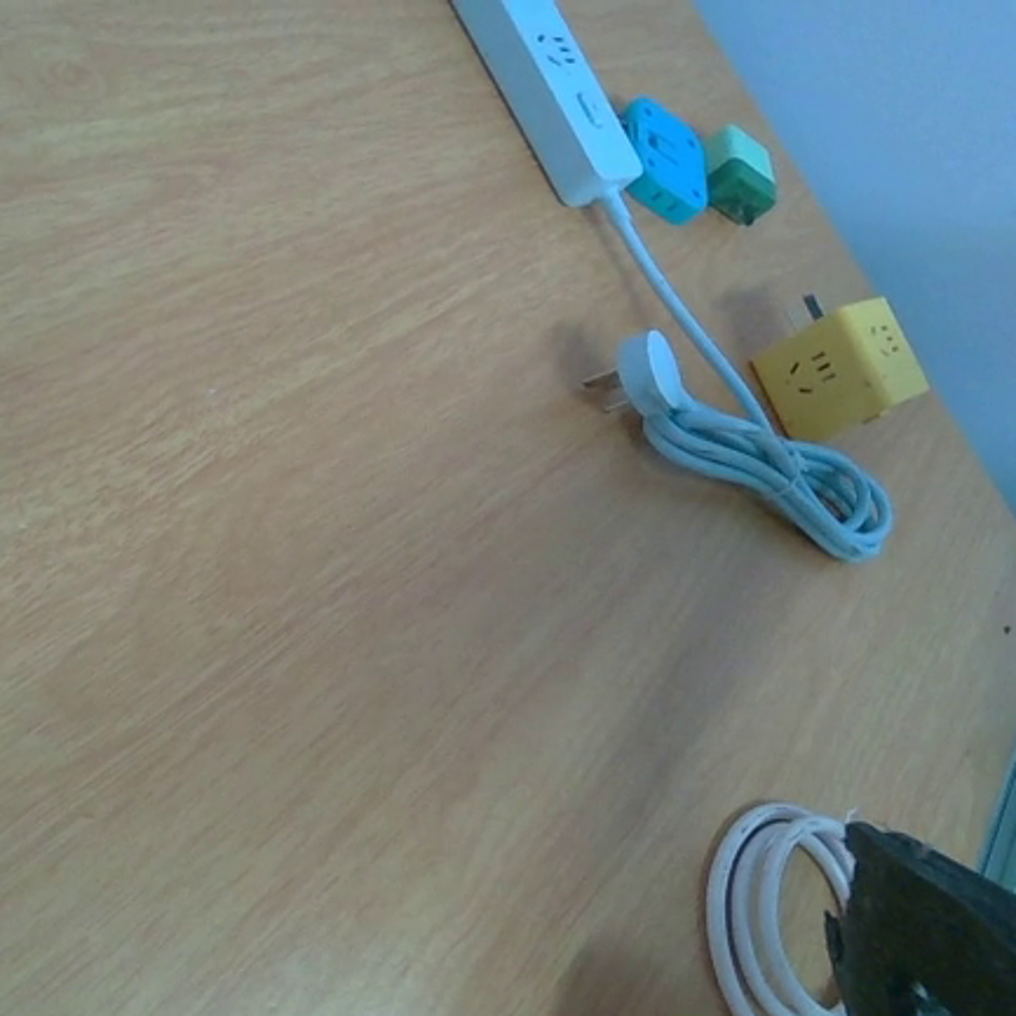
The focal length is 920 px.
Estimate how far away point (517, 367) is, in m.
0.406
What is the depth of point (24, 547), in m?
0.261
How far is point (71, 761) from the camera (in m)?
0.249
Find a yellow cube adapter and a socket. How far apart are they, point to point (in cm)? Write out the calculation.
Yellow cube adapter: pixel (843, 369), depth ≈ 48.1 cm
Socket: pixel (531, 52), depth ≈ 44.8 cm
Offset in the image plane ≈ 22.5 cm
Depth offset = 48.1 - 44.8 = 3.3 cm
Straight-line distance = √(offset in the image plane² + depth offset²) = √(22.5² + 3.3²) = 22.7 cm
